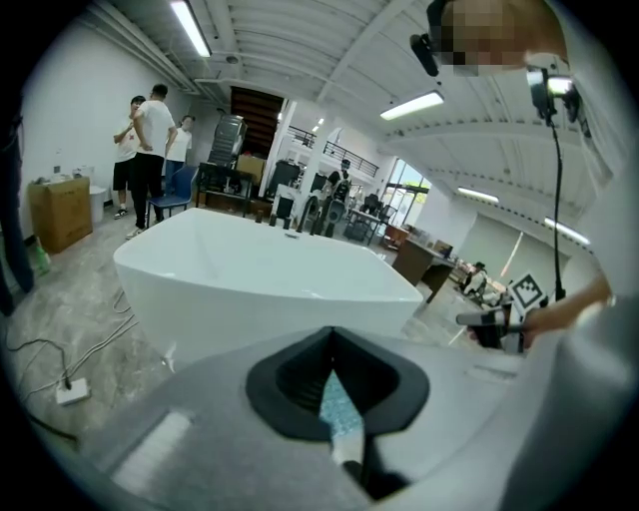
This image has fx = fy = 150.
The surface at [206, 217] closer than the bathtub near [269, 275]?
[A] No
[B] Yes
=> B
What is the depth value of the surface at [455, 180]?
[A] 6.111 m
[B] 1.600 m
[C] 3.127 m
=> C
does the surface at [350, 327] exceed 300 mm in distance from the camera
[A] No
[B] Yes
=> B
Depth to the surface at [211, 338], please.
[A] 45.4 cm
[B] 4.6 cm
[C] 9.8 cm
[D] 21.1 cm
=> A
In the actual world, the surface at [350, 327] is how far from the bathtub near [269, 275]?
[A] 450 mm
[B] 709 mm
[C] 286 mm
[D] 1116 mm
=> B
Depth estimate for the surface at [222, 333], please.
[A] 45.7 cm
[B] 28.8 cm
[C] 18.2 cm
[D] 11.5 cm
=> A
